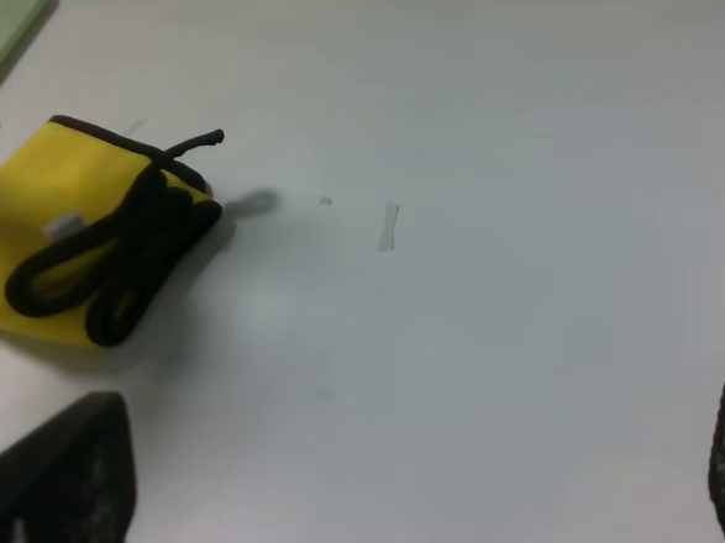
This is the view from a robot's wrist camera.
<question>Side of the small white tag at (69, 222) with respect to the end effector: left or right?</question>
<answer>left</answer>
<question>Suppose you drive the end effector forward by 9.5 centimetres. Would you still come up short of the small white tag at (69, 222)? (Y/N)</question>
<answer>Y</answer>
